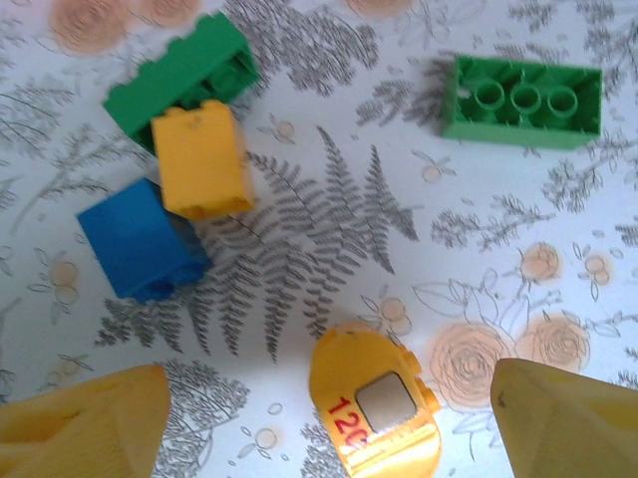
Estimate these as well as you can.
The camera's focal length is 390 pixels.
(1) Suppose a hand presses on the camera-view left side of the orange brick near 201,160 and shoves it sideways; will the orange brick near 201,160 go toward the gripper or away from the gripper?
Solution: Toward the gripper
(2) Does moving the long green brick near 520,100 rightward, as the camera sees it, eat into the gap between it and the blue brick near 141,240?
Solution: No
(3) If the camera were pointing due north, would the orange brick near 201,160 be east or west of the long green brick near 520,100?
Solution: West
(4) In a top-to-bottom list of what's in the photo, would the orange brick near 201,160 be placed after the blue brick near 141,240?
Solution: No
